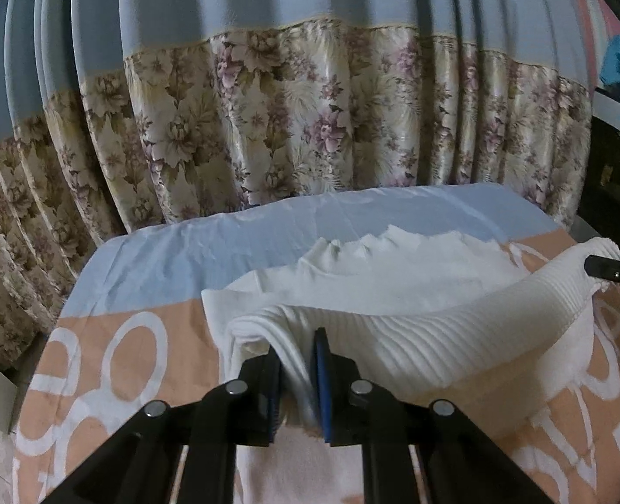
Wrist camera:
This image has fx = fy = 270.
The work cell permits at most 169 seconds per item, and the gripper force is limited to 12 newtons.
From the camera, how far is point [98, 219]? Depth: 58 cm.
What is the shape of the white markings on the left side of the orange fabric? The white markings are rounded, open loops.
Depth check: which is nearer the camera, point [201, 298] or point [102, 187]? I'd say point [201, 298].
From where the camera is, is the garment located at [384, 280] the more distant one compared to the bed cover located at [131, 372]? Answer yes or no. Yes
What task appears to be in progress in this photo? Folding a white sweater
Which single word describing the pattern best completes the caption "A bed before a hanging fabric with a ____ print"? Floral
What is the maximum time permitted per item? 169 seconds
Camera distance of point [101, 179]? 56 cm, roughly.
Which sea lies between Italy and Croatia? The Adriatic Sea
